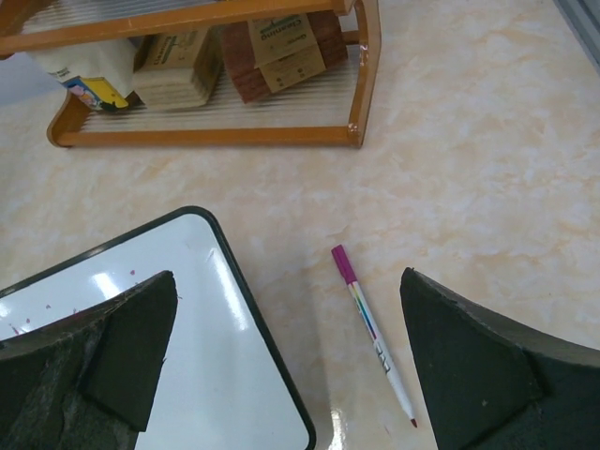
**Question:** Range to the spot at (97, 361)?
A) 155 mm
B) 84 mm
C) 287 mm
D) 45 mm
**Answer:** B) 84 mm

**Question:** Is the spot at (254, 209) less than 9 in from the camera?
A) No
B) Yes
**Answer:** A) No

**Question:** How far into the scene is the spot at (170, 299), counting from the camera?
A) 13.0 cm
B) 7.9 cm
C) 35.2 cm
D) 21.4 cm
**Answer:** A) 13.0 cm

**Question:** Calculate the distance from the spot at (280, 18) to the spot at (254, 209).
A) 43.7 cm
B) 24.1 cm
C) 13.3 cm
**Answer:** B) 24.1 cm

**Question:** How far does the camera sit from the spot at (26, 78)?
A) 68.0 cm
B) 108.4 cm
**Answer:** A) 68.0 cm

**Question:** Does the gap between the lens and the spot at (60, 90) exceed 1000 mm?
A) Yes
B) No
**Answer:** B) No

